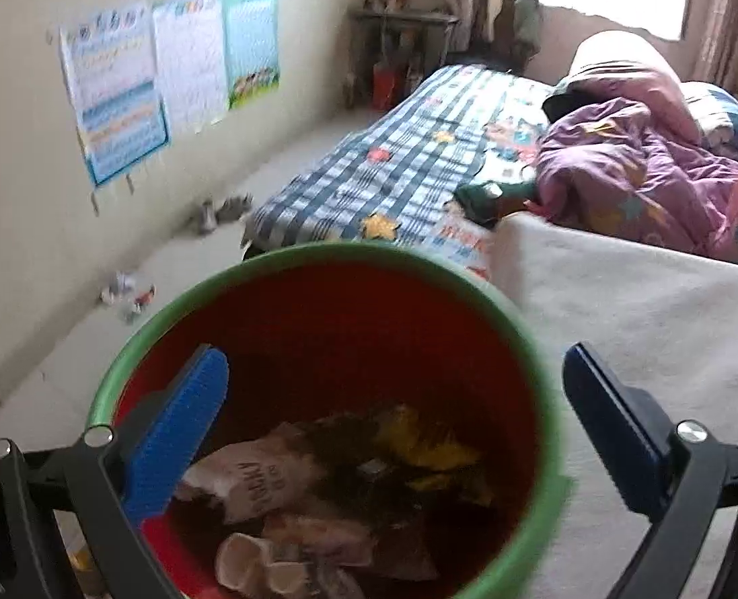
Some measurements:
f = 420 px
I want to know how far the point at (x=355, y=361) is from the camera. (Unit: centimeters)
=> Around 30.6 centimeters.
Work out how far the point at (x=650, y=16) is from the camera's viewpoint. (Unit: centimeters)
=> Around 173.9 centimeters.
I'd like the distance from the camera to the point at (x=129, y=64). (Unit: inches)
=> Around 43.4 inches.
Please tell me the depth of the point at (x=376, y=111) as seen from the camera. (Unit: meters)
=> Around 2.651 meters.
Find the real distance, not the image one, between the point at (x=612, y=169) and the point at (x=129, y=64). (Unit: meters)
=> Around 1.550 meters.
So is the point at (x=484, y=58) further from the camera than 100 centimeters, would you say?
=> Yes.
